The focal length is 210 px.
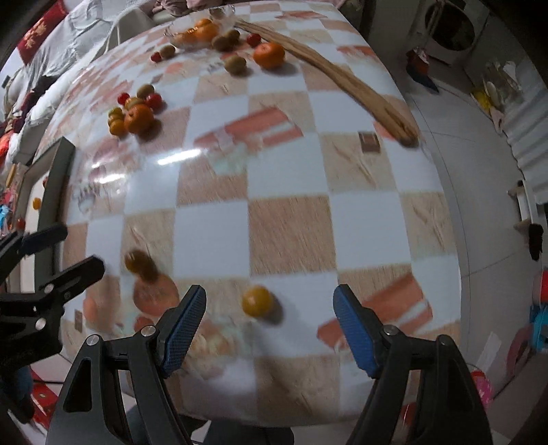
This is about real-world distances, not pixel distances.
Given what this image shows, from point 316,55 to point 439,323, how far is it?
1.076 feet

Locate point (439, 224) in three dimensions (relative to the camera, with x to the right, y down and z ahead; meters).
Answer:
(0.158, -0.009, 0.148)

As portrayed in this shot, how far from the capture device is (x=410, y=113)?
0.576 ft

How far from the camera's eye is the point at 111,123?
19.4 cm

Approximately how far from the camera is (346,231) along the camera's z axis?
158 mm

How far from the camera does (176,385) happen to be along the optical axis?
0.137 m

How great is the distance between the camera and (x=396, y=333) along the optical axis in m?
0.068

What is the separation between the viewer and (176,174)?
0.182m

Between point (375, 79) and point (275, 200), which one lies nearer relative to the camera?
point (275, 200)

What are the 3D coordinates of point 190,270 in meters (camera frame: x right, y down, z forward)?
(-0.064, 0.030, 0.163)

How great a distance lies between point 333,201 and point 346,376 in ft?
0.471

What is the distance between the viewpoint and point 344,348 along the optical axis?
0.137 meters

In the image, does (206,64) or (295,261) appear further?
(206,64)

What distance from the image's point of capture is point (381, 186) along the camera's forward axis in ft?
0.533

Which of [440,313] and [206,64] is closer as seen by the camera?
[440,313]

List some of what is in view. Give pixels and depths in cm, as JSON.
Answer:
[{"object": "yellow tomato", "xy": [258, 300], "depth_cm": 13.7}]

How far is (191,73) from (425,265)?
0.357m

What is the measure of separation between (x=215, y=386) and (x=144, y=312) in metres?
0.091
